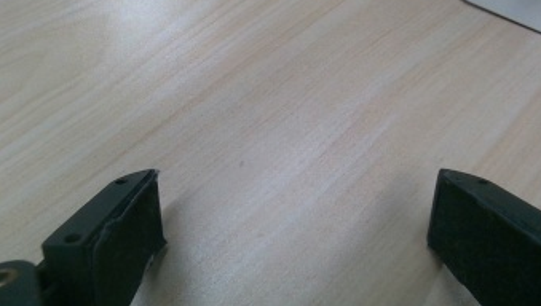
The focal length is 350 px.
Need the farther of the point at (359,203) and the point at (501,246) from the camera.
point at (359,203)

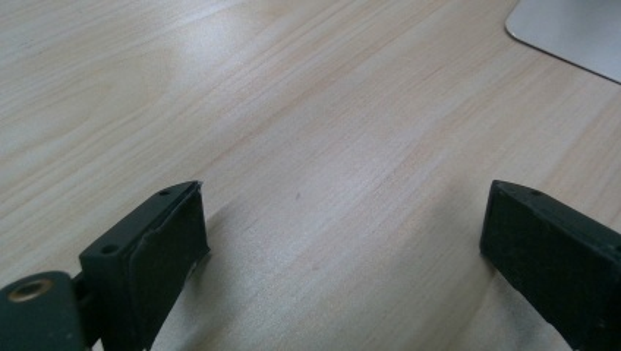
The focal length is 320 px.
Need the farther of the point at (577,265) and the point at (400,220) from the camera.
point at (400,220)

